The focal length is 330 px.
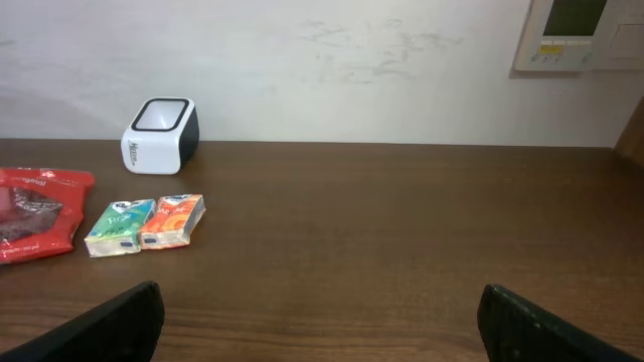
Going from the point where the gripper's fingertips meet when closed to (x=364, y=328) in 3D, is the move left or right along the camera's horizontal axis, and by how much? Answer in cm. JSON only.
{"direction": "right", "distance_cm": 4.0}

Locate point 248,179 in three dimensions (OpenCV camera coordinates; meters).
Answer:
(-0.110, 0.000, 0.505)

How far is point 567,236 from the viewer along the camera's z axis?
15.42 inches

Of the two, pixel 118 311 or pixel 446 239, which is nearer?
pixel 118 311

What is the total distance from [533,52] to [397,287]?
49.5cm

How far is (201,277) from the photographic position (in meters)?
0.33

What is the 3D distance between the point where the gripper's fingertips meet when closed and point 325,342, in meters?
0.20

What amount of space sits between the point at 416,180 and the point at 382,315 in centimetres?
26.4

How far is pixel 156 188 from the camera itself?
1.567ft

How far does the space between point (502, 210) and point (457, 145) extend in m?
0.22

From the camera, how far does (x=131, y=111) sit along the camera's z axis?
610mm

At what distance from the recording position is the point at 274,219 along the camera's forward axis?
414 mm

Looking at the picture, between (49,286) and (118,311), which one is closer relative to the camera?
(118,311)

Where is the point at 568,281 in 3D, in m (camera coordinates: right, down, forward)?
(0.254, 0.104, 0.330)

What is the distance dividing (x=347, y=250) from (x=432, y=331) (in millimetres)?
120

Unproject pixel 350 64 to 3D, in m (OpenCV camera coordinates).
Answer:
(0.055, -0.200, 0.568)

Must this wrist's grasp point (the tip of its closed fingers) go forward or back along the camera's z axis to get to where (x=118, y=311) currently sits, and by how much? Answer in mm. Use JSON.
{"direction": "back", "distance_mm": 19}

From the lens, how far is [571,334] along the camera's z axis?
64 millimetres

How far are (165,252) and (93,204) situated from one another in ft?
0.54

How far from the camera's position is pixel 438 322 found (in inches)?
11.29

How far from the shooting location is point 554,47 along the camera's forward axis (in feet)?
1.80

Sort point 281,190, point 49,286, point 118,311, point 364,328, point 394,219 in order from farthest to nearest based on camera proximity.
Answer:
point 281,190
point 394,219
point 49,286
point 364,328
point 118,311

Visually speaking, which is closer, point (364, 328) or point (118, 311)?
point (118, 311)

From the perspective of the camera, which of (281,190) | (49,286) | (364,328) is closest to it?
(364,328)

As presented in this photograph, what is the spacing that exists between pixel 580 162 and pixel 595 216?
194mm

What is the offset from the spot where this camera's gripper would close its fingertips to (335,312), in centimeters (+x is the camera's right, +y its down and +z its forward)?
(1.5, 8.5, 20.0)

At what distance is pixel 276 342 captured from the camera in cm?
26.8
